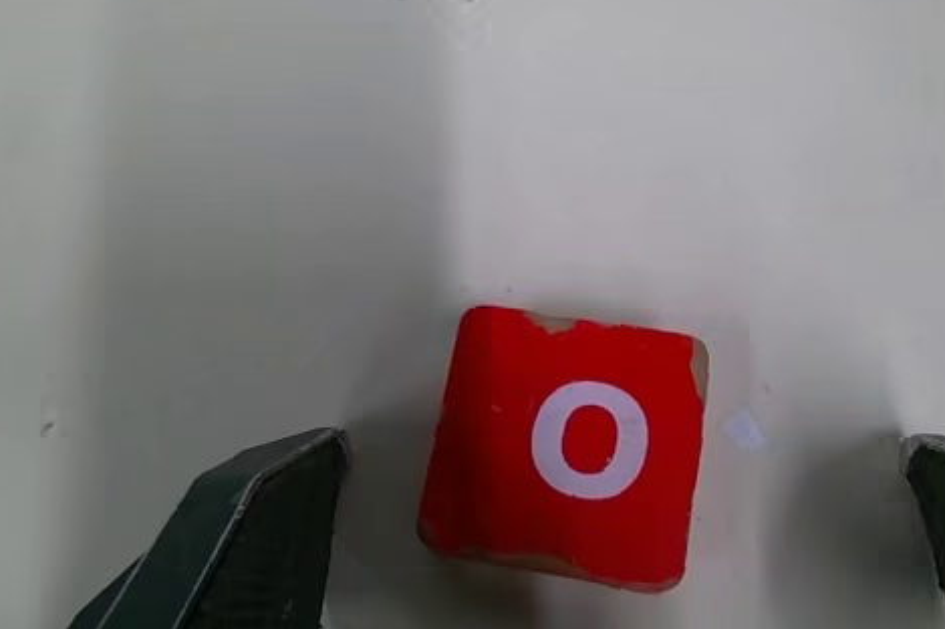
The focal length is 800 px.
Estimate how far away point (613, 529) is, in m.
0.094
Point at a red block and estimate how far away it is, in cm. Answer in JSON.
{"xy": [569, 426], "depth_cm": 9.5}
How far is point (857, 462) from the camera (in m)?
0.105
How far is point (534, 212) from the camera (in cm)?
11.3
